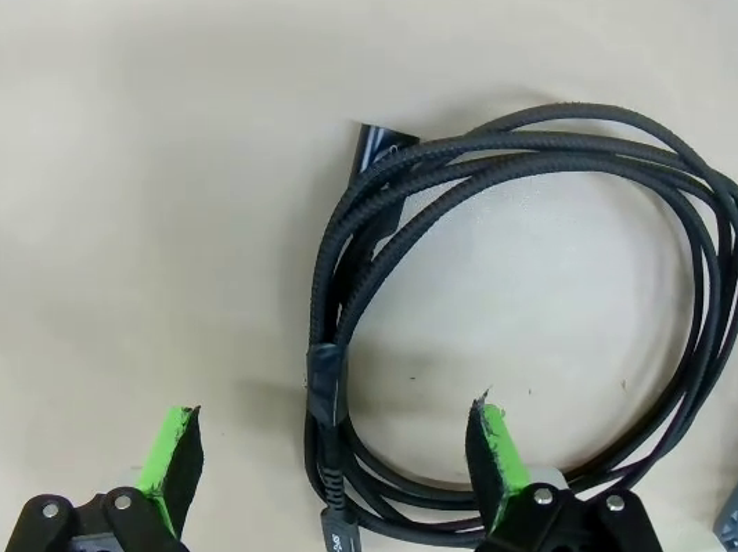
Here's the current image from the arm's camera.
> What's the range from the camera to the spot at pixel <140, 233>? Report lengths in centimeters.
approx. 15.2 centimeters
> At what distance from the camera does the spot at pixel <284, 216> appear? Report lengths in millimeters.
approx. 155 millimeters
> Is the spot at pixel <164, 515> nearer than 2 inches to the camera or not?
no
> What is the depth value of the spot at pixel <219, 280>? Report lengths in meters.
approx. 0.158 meters
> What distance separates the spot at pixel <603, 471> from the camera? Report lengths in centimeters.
approx. 18.9 centimeters
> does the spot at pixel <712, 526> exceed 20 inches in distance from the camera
no
